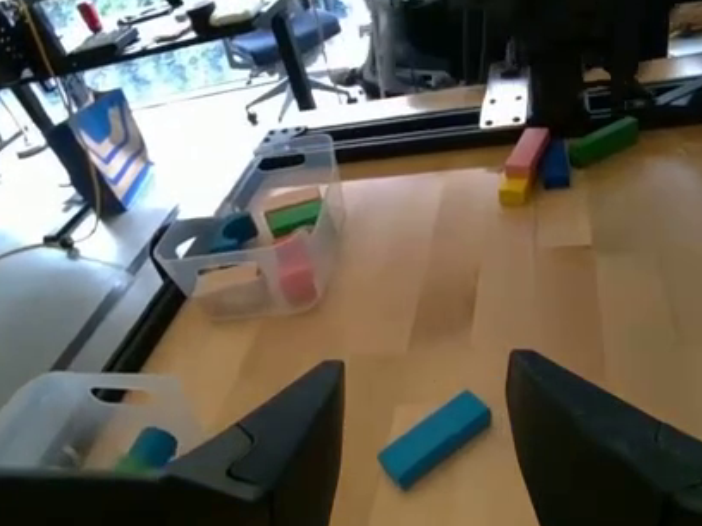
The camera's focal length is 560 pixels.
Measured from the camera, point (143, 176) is 2.977 meters away.
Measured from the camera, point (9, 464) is 0.380 meters away.
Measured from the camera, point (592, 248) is 0.467 meters away.
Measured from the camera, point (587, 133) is 0.603 meters away.
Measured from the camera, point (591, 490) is 0.071 meters away.
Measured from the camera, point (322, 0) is 2.909 meters away.
